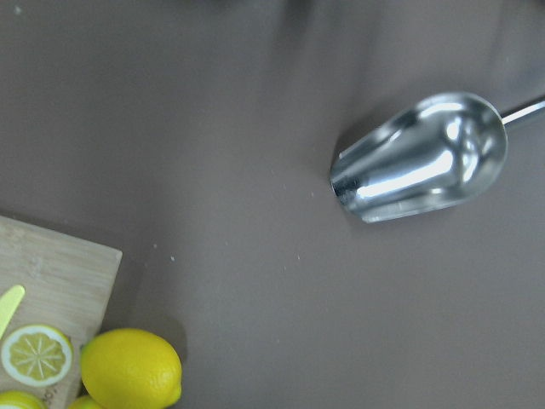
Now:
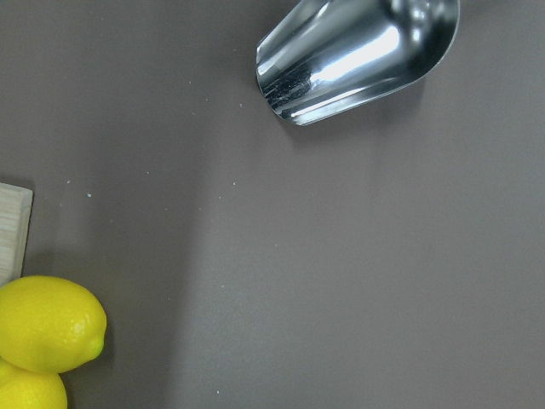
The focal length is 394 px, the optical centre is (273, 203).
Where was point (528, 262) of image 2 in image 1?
[518, 335]
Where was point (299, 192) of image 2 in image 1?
[350, 270]
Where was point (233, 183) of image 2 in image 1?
[298, 258]
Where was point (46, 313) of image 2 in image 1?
[142, 367]
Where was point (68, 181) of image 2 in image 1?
[155, 245]
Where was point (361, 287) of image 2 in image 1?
[389, 348]
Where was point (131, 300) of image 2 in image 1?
[198, 348]
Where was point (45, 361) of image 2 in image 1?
[138, 407]
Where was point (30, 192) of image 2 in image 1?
[121, 253]
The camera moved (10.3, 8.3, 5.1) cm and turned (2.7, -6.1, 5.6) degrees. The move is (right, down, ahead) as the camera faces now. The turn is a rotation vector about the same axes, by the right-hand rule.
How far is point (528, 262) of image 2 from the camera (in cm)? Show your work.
In image 1: (518, 335)
Lens distortion: small
With the camera's turn undone = (518, 335) rotated by (-2.7, 6.1, -5.6) degrees = (600, 338)
Disparity in y = 338 - 262 = 76 px
Pixels from centre = 338 - 203 = 135 px
Depth = (focal length · move down - pixels from centre · move ahead) / disparity = (394 · 8.3 - 135 · 5.1) / 76 = (3270.2 - 688.5) / 76 = 2581.7 / 76 = 34.0 cm
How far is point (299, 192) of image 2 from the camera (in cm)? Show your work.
In image 1: (350, 270)
Lens distortion: small
With the camera's turn undone = (350, 270) rotated by (-2.7, 6.1, -5.6) degrees = (403, 281)
Disparity in x = 403 - 299 = 104 px
Pixels from centre = 403 - 273 = 130 px
Depth = (focal length · move right - pixels from centre · move ahead) / disparity = (394 · 10.3 - 130 · 5.1) / 104 = (4058.2 - 663) / 104 = 3395.2 / 104 = 32.6 cm
